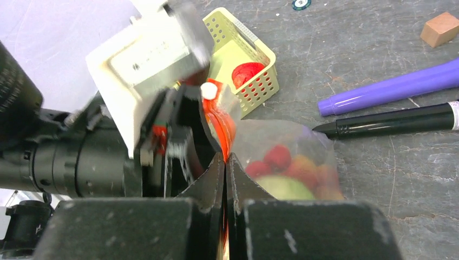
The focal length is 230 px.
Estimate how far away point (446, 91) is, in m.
0.32
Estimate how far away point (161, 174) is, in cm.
12.6
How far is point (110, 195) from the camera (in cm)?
14.2
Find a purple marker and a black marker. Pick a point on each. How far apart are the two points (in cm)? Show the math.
Purple marker: pixel (435, 78), depth ≈ 30.6 cm
Black marker: pixel (435, 117), depth ≈ 28.7 cm
Offset in the image plane ≈ 5.5 cm
Depth offset = 30.6 − 28.7 = 1.9 cm
Total distance = √(offset in the image plane² + depth offset²) = √(5.5² + 1.9²) = 5.8 cm
